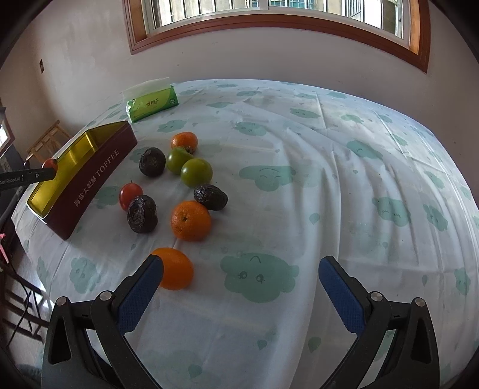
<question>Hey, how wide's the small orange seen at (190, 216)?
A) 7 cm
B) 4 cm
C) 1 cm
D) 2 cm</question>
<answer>B</answer>
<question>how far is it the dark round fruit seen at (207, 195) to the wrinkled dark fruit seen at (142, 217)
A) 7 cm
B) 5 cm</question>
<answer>A</answer>
